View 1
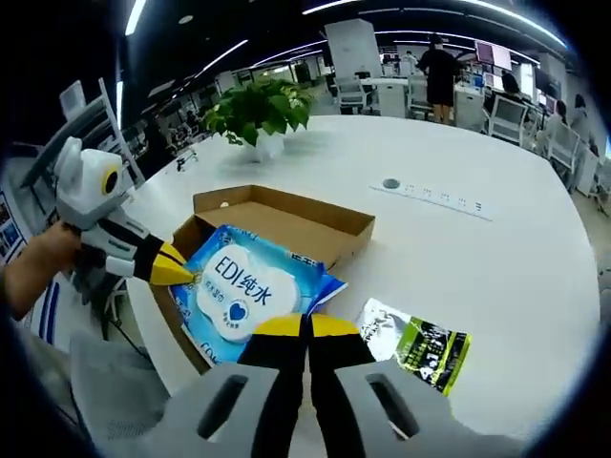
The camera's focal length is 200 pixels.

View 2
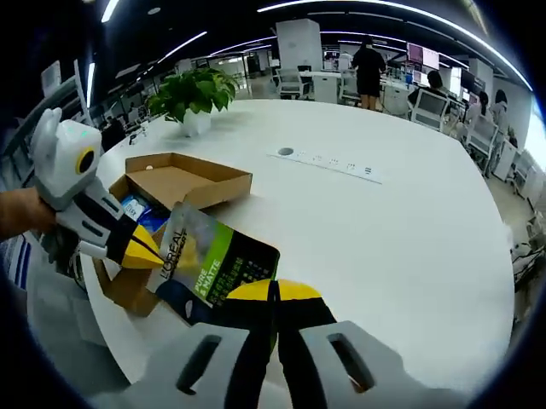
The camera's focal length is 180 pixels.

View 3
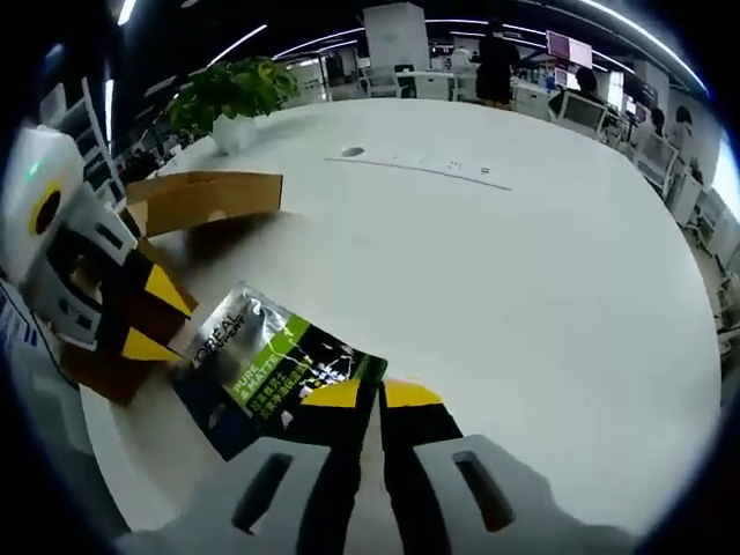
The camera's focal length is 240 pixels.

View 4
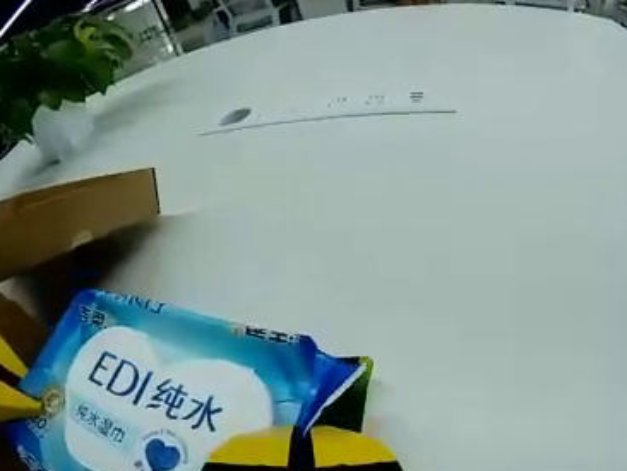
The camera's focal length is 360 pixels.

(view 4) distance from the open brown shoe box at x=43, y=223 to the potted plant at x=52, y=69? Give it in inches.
Roughly 20.6 inches.
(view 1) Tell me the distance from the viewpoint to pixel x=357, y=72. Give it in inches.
Roughly 158.2 inches.
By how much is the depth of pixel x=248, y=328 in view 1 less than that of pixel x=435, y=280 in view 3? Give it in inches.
2.0 inches.
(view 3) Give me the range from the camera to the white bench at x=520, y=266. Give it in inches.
Roughly 6.9 inches.
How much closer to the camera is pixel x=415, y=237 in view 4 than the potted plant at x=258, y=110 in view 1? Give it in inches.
12.7 inches.
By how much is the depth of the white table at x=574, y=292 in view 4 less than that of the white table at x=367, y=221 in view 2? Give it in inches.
4.7 inches.
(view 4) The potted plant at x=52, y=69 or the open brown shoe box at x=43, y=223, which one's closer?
The open brown shoe box.
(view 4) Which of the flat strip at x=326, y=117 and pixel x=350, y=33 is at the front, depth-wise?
The flat strip at x=326, y=117.
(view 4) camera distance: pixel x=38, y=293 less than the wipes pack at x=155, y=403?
No.
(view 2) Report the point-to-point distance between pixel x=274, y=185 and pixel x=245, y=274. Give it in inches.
Roughly 9.4 inches.
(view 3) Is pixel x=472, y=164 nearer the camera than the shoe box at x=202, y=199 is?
No.
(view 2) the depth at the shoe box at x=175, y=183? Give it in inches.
Roughly 12.8 inches.
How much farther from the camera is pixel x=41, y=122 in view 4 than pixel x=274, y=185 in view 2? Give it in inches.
6.5 inches.
